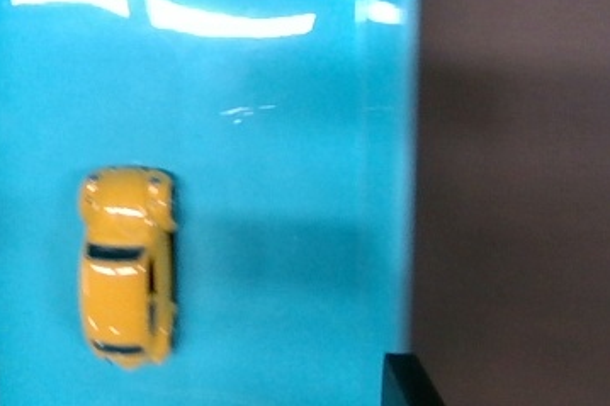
**What's the end-to-end length of the yellow beetle car? No need to be exact.**
~10 centimeters

